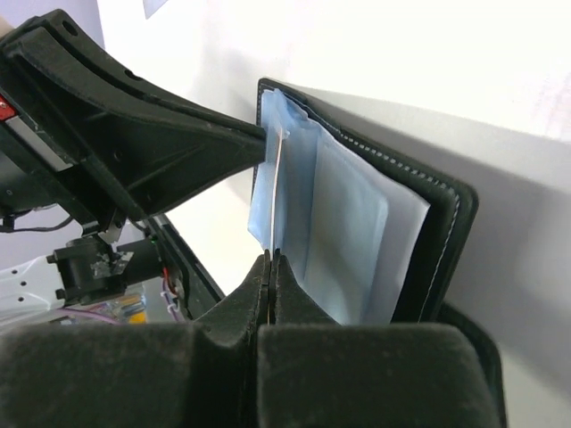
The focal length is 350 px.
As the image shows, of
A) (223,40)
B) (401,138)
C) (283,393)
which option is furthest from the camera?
(223,40)

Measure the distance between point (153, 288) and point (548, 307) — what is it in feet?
2.439

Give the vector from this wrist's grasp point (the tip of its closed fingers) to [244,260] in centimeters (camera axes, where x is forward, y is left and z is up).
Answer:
(14.5, 3.0, -1.8)

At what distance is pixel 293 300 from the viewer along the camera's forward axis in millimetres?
94

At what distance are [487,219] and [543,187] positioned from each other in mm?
20

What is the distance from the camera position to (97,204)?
186 millimetres

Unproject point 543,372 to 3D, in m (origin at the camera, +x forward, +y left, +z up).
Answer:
(0.112, -0.083, -0.051)

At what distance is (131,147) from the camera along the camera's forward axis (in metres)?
0.181

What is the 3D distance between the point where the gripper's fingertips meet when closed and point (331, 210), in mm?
33

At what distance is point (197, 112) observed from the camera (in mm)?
190

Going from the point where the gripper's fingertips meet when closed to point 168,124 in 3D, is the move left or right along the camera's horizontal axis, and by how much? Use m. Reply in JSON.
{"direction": "left", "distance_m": 0.054}

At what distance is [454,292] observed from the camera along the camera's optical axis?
133 millimetres

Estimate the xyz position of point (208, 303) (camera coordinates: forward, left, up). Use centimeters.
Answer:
(41.8, 9.5, -10.5)

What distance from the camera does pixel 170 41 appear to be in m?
0.319

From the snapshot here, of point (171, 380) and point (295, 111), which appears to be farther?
point (295, 111)

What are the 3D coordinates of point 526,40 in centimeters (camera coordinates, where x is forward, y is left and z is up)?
(9.5, -6.6, 4.8)

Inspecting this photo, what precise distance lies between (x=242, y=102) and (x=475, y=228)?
170 mm

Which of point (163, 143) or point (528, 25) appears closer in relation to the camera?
point (528, 25)

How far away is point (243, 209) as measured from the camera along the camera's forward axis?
0.894 feet

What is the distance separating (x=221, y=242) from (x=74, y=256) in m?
0.251

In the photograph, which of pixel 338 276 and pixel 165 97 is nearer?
pixel 338 276

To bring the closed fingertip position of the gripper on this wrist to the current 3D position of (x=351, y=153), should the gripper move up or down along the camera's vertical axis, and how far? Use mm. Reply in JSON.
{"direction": "up", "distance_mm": 43}

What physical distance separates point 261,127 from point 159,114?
5.7 centimetres

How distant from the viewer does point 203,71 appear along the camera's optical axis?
0.275m

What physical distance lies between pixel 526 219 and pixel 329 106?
9.6cm

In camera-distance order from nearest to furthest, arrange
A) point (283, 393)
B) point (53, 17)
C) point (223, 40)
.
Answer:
point (283, 393) < point (53, 17) < point (223, 40)

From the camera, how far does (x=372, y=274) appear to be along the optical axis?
0.420ft
